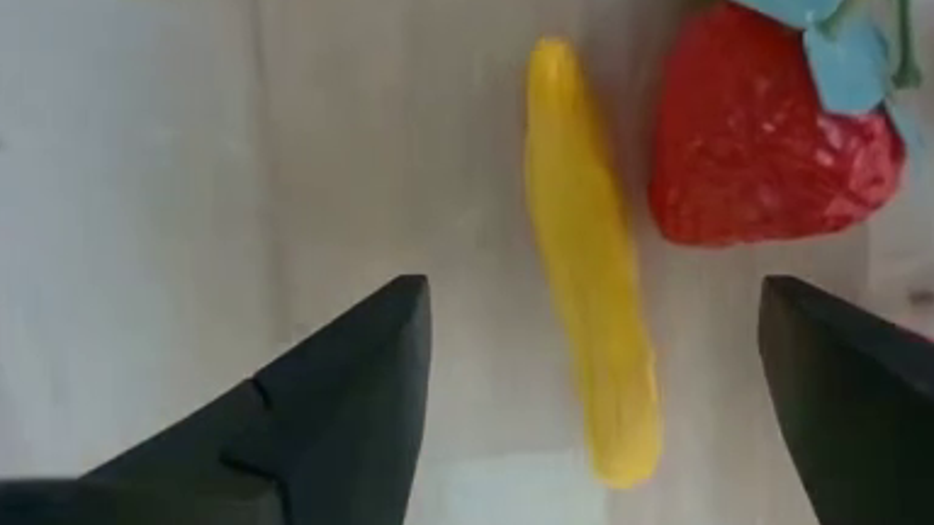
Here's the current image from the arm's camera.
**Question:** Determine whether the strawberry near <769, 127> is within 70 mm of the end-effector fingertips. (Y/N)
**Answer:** Y.

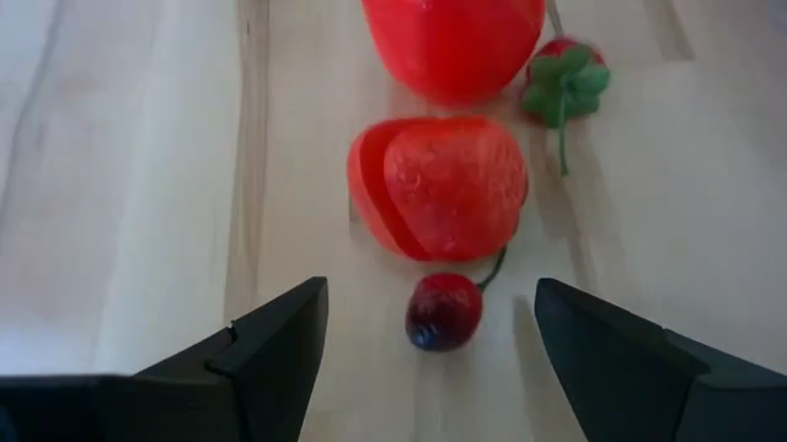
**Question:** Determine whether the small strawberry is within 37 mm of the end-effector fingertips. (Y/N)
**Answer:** N.

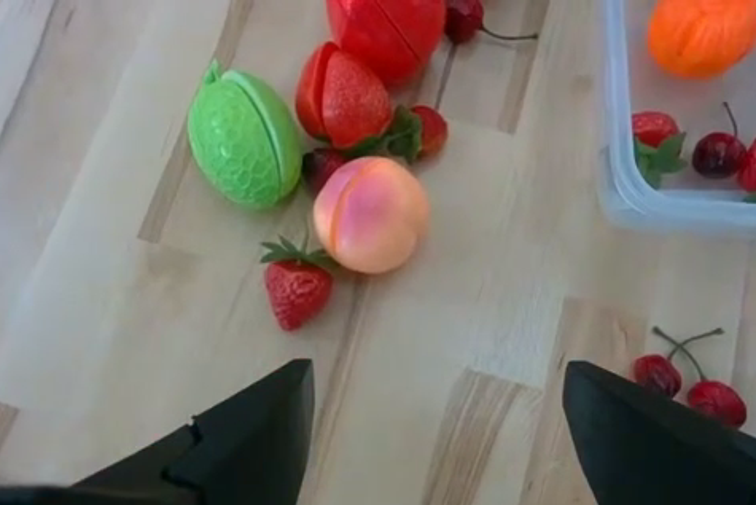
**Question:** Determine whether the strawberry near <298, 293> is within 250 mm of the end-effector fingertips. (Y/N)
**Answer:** Y.

